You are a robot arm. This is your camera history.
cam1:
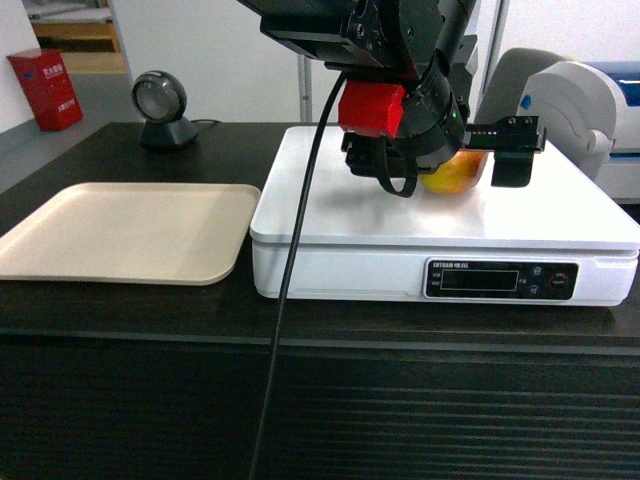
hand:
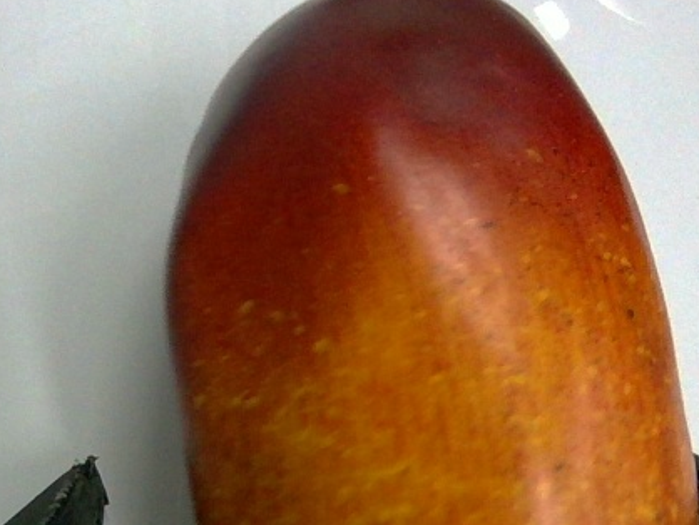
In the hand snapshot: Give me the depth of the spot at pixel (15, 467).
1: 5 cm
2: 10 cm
2: 10 cm
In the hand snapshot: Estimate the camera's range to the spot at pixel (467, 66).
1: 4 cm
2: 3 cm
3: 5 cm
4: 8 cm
4: 8 cm
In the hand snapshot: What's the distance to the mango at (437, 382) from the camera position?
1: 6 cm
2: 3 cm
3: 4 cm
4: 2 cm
1: 6 cm
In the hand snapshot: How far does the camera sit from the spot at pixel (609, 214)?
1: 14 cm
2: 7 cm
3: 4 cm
2: 7 cm
